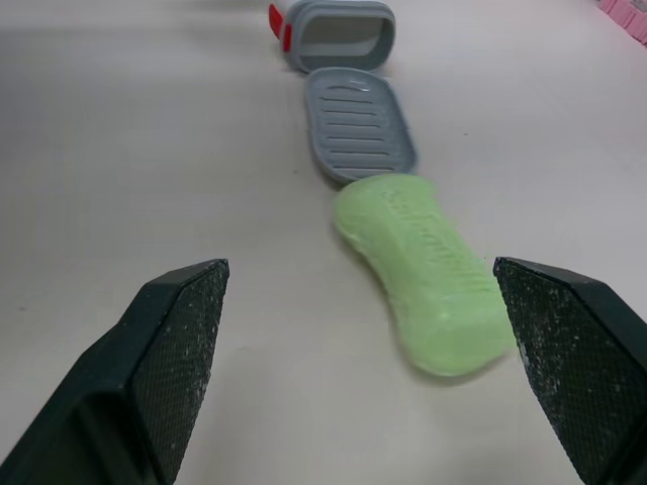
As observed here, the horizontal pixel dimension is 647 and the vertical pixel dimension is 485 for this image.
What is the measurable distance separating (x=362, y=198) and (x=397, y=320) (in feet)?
0.169

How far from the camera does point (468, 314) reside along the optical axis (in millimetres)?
136

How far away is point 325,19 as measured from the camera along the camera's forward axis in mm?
227

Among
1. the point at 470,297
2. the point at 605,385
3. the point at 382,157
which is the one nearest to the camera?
the point at 605,385

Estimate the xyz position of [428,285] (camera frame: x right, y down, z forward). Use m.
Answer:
(0.037, 0.015, 0.142)

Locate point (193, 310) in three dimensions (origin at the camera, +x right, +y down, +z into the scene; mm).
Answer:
(-26, 13, 79)

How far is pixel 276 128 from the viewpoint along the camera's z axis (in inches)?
8.66

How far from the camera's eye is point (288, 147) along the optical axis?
0.701ft

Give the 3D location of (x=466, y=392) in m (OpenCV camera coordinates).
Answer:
(0.052, 0.055, 0.145)

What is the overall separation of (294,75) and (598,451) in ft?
0.786

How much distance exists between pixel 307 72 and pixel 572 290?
0.216m

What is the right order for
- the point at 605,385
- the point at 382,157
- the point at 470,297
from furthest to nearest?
the point at 382,157 > the point at 470,297 > the point at 605,385

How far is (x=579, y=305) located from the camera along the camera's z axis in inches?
2.75

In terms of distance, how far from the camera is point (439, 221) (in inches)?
6.26

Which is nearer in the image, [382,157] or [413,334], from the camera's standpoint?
[413,334]

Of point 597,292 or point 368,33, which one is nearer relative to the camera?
point 597,292

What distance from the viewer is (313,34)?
0.235m

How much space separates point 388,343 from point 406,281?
0.089ft

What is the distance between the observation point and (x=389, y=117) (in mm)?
229

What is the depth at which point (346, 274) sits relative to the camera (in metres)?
0.171

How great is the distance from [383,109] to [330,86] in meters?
0.035

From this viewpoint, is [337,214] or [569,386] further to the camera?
[337,214]

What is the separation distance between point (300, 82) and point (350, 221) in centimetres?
12.4
